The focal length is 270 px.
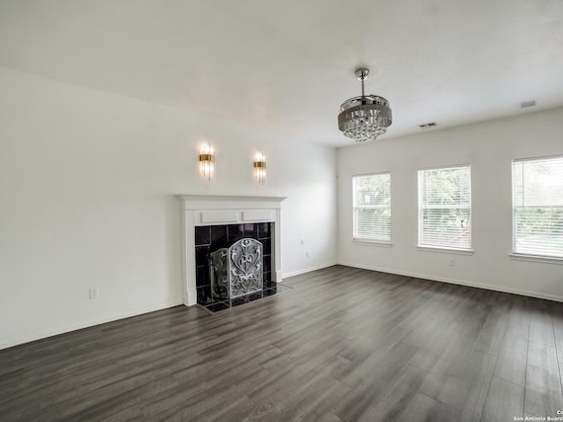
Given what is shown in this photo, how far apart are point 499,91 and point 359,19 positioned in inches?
95.5

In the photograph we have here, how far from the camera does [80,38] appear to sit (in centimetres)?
226

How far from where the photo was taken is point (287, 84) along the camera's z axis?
3121 millimetres

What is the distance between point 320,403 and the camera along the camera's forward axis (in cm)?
192

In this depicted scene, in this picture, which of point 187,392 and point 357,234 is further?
point 357,234

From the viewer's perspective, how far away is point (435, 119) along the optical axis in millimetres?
4359

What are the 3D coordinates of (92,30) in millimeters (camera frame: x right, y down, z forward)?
(-1491, -1429, 2161)

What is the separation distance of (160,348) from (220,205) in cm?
210

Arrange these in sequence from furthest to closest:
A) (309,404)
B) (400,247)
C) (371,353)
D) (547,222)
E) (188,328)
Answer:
(400,247) > (547,222) > (188,328) > (371,353) > (309,404)

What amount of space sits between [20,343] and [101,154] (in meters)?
2.14

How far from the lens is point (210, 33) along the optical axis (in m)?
2.21

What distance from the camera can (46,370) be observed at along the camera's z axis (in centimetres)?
237

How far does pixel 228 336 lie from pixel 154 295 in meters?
1.38

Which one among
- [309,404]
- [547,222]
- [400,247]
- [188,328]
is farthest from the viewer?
[400,247]

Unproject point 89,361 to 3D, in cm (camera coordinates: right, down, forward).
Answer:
(-175, 137, 250)

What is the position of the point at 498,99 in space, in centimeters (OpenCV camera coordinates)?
(282, -146, 356)

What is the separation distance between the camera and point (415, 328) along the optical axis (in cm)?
308

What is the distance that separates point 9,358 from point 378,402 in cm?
327

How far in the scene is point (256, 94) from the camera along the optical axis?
3.40m

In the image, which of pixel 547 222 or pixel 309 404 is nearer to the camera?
pixel 309 404

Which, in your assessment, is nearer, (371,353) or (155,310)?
(371,353)

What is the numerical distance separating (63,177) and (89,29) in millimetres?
1655

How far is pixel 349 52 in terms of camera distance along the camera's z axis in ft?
8.15
